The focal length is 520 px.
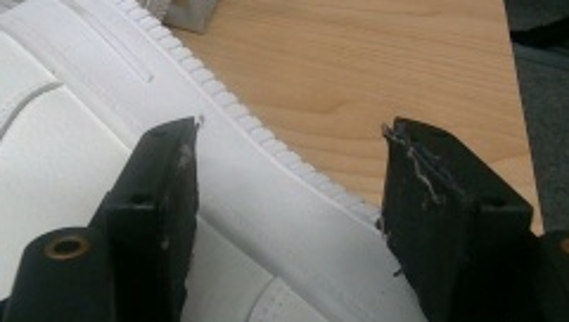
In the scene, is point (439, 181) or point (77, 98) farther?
point (77, 98)

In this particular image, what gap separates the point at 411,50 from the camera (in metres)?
0.297

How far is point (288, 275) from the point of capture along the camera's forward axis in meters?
0.093

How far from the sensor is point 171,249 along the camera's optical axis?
74mm

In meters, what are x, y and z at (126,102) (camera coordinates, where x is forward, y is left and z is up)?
(0.127, 0.040, 0.015)

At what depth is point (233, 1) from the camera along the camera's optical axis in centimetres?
30.1

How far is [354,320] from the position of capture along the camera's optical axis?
87 millimetres

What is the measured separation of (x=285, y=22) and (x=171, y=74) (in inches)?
6.75

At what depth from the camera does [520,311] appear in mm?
76

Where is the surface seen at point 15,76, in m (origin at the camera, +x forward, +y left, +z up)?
(0.130, 0.071, 0.022)

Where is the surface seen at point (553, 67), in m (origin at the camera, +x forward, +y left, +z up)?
(1.307, -0.655, 0.231)

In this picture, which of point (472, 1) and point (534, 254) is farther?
point (472, 1)

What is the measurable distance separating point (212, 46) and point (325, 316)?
0.693 feet

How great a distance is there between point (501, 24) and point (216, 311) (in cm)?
29.7

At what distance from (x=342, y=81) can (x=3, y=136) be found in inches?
7.37

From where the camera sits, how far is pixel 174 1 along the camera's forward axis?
27.6cm

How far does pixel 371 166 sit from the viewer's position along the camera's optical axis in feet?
0.788

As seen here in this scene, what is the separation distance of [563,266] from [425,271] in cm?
2.3

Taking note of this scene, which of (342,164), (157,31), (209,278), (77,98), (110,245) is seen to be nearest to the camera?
(110,245)

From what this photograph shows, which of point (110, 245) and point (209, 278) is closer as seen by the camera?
point (110, 245)

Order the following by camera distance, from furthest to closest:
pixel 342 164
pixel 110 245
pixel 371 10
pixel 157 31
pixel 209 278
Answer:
pixel 371 10
pixel 342 164
pixel 157 31
pixel 209 278
pixel 110 245

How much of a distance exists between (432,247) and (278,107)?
0.177 m

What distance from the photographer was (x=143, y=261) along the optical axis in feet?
0.232
